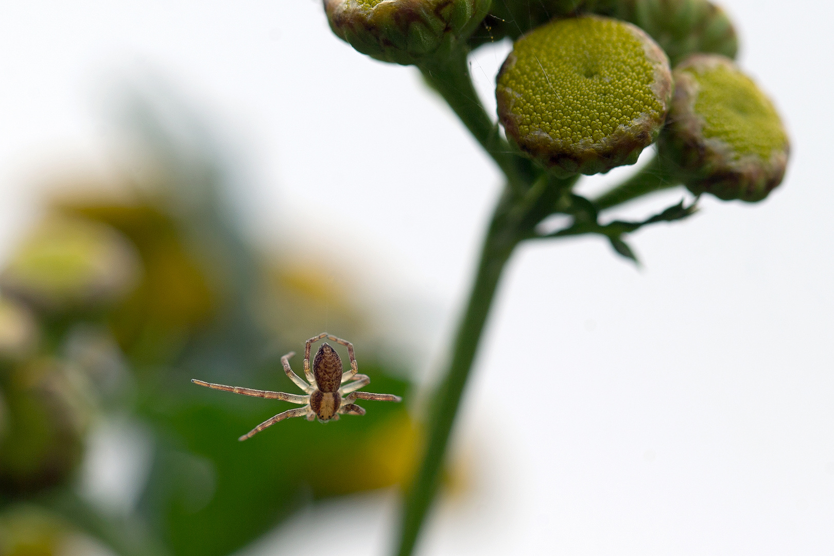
| the green flower bud located at (x=584, y=94) depth estimate | 0.054 m. |
| distance from camera to the spider | 0.071 m. |
| the spider maximum length | 0.012 m. |
